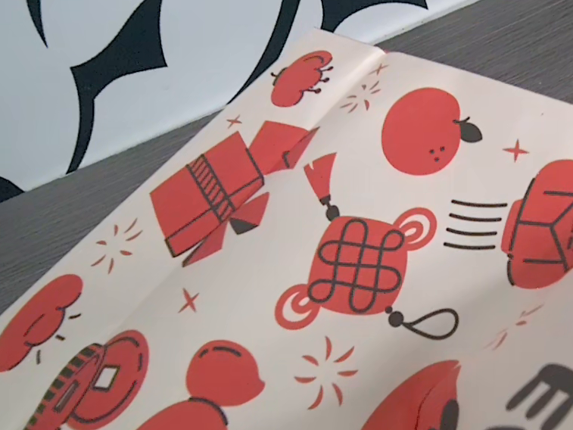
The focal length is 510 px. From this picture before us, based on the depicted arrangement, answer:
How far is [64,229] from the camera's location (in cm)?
45.7

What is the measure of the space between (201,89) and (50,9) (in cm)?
10.6

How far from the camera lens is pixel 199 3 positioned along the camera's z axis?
0.444 m

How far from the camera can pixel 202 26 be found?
0.457 meters

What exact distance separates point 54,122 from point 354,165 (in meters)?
0.288

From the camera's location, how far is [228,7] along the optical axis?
0.448 meters

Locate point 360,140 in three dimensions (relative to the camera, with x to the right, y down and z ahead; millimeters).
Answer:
(50, -45, 334)

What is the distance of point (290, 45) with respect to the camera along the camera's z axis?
1.549 ft

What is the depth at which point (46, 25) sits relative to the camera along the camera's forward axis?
1.479 feet

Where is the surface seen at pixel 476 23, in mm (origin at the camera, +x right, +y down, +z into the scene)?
(155, -149, 405)

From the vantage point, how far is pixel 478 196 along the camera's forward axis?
8.89 inches

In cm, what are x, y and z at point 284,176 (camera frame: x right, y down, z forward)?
(0.4, -2.3, 35.5)

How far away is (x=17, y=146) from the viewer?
0.517 meters

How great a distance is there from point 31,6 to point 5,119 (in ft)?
0.314

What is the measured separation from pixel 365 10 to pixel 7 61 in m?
0.265

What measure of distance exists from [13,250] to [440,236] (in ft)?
1.174

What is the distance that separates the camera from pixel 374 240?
0.241 m
